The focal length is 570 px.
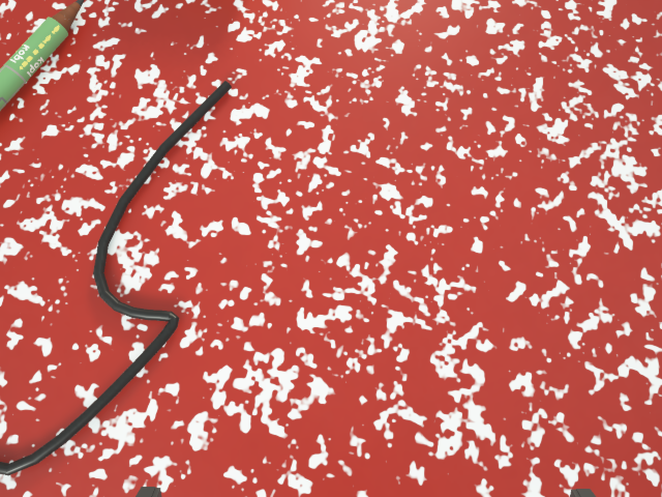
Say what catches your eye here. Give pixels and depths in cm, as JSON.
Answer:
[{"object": "pen", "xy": [35, 52], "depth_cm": 26.1}]

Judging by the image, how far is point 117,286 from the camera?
236mm

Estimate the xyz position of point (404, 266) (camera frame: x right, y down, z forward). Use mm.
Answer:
(31, 8, 239)

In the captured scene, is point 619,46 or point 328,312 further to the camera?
point 619,46

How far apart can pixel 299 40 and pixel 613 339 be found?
0.630 feet

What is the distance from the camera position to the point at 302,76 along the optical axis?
26.8 centimetres

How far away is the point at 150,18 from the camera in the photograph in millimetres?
278

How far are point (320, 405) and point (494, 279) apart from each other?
0.09 metres

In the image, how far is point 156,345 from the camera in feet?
0.74

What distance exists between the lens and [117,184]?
0.25m

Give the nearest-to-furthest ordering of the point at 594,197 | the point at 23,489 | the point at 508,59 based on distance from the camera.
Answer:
the point at 23,489, the point at 594,197, the point at 508,59

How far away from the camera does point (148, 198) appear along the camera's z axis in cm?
24.9

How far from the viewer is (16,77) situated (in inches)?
10.13

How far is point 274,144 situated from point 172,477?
0.469 feet

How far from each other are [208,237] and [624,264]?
0.575 feet

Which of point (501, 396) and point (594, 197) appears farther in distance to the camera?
point (594, 197)

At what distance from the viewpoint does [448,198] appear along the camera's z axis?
24.9 cm

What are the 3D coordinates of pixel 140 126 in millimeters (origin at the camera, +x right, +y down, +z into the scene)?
(-86, -55, 259)
